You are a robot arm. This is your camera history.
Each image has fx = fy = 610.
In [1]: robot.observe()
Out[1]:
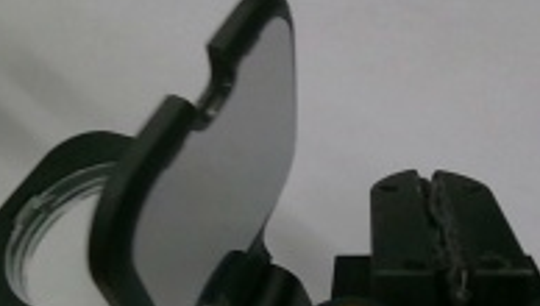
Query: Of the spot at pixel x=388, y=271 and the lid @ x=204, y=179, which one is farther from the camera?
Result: the lid @ x=204, y=179
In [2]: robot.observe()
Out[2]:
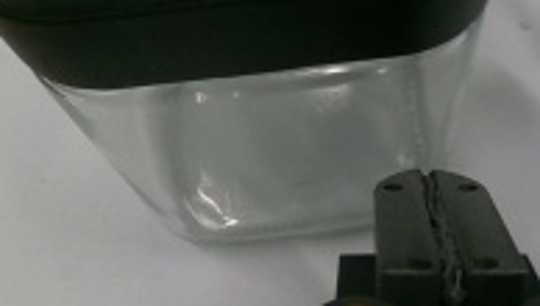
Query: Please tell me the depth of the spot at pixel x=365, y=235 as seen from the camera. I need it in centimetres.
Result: ~14.1 centimetres
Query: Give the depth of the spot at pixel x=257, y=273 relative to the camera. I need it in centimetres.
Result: ~14.4 centimetres
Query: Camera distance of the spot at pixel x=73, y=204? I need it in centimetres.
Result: ~16.0 centimetres
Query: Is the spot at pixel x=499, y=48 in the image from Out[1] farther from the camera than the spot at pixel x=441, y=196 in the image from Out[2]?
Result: yep
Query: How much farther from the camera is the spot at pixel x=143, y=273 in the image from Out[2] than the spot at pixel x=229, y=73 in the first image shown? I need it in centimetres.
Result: 2.6 centimetres
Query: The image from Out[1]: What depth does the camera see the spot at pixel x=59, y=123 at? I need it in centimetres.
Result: ~35.1 centimetres
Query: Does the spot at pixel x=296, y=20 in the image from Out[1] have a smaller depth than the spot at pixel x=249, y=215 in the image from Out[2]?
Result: nope
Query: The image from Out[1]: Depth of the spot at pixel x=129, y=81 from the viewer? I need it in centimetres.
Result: ~36.4 centimetres
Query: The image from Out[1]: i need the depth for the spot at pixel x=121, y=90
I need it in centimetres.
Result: ~36.1 centimetres
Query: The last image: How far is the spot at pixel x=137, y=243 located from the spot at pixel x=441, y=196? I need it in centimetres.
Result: ~8.4 centimetres
